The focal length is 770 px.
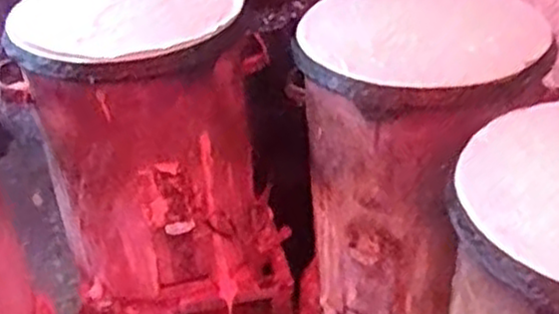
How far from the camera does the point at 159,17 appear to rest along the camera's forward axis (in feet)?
4.10

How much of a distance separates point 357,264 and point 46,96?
57.7 centimetres

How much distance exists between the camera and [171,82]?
4.021 ft

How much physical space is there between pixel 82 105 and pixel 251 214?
0.35 m

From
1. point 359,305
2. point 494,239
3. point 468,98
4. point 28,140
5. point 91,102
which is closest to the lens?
point 494,239

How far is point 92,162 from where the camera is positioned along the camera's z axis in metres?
1.29

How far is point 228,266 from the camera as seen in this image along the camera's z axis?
1424 millimetres

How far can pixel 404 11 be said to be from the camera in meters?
1.27

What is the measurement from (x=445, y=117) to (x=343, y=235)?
28.5 centimetres

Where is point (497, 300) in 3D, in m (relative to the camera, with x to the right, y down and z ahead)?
(0.233, 0.153, 0.822)

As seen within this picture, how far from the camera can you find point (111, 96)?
47.91 inches

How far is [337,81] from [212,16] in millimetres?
267

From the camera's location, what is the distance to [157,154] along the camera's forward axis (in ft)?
4.20

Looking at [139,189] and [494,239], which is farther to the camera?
[139,189]

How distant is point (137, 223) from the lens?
1.34m

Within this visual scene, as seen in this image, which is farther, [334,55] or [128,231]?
[128,231]

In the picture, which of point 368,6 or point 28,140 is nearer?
point 368,6

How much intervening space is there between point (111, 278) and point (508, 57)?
2.631 ft

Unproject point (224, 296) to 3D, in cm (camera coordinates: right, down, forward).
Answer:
(-10.4, 26.5, 146.6)

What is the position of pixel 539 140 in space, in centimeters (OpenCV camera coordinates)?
(31.3, -2.0, 92.9)

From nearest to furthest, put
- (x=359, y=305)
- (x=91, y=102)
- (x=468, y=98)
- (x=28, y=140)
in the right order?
(x=468, y=98) < (x=91, y=102) < (x=359, y=305) < (x=28, y=140)

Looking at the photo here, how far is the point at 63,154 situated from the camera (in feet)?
4.30

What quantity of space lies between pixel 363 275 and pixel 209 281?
12.09 inches
